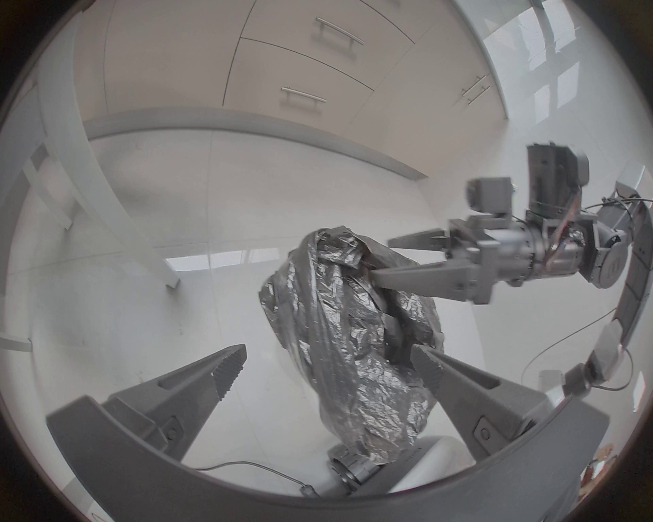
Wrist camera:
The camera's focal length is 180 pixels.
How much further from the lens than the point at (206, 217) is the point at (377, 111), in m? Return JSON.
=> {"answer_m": 0.159}
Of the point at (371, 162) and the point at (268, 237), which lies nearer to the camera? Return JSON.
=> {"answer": "point at (268, 237)"}
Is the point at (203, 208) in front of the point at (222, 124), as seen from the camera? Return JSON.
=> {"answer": true}
